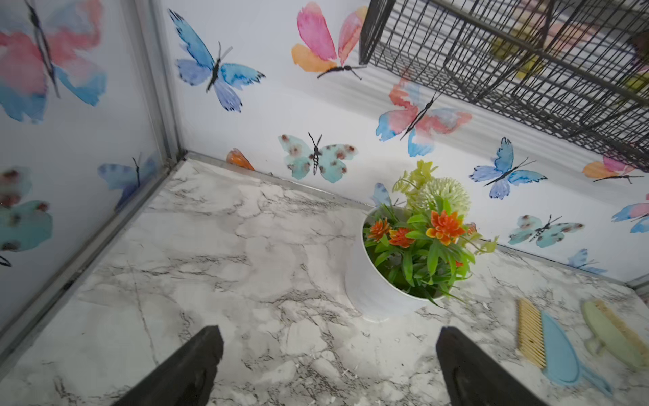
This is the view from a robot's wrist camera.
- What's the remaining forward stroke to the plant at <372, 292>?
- 5.3 inches
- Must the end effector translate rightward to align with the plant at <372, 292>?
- Yep
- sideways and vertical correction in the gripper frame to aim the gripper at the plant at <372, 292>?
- 2.1 inches to the right, 4.6 inches down
